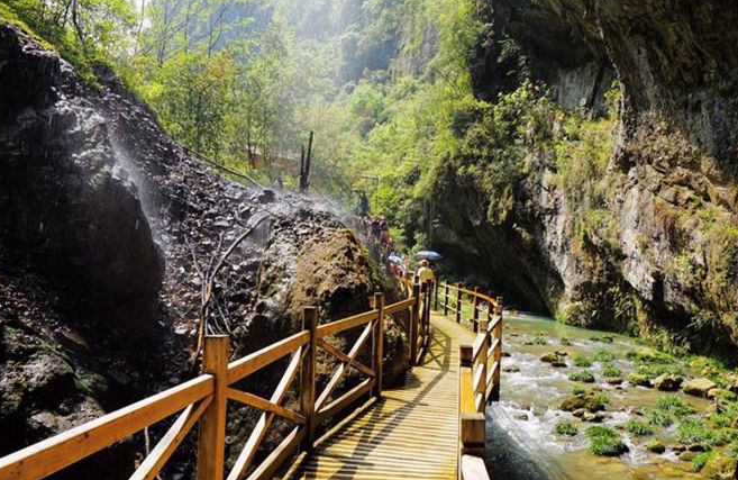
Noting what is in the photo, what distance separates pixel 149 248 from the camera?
7.62 metres

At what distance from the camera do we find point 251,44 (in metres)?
27.3

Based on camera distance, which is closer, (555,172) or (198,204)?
(198,204)

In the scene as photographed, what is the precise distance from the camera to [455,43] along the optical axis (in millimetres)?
28045

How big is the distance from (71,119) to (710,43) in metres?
13.6

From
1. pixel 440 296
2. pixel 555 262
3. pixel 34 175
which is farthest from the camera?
pixel 440 296

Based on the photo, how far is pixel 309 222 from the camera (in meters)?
9.58

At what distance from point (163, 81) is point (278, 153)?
374 inches

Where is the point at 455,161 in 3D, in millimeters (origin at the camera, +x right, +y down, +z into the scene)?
(4704, -4217, 27543)

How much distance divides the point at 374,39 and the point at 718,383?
73.2 meters

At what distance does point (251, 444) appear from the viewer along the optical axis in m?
3.66

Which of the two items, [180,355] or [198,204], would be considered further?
[198,204]

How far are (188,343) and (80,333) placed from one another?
5.01ft

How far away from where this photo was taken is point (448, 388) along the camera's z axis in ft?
26.5

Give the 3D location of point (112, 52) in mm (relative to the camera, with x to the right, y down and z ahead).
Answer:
(-8989, -6608, 19078)

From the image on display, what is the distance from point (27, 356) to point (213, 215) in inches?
209

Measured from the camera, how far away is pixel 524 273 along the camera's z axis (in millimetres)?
25052

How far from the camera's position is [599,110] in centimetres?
2012

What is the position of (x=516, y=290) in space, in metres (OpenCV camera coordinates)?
(7.88, 2.70, 26.83)

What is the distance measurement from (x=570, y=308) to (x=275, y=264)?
1488cm

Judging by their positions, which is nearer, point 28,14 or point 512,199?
point 28,14

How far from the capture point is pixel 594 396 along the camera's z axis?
34.5ft

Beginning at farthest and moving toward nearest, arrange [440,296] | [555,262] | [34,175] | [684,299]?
1. [440,296]
2. [555,262]
3. [684,299]
4. [34,175]
